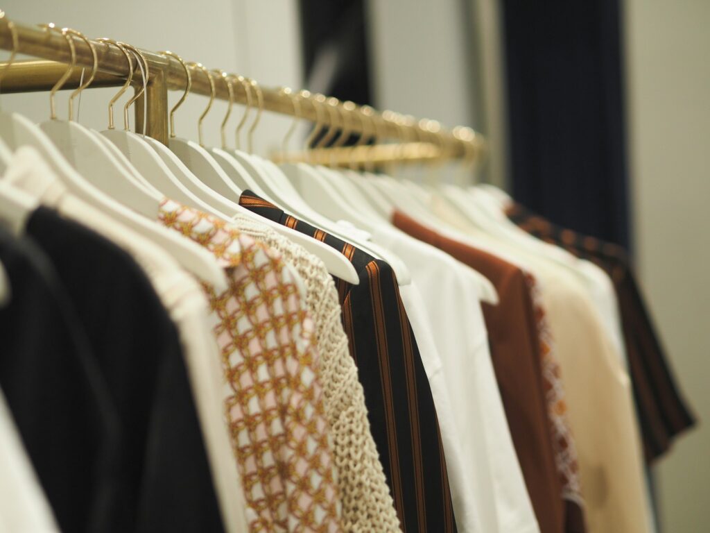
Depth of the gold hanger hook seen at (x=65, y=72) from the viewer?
~3.9 feet
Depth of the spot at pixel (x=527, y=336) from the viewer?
~4.7 feet
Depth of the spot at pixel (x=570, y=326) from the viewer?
~5.2 feet
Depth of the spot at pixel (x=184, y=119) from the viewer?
~5.2 feet
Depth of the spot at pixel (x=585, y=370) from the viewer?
~5.2 feet
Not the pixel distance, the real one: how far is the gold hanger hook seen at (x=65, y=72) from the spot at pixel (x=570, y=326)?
~2.5 feet
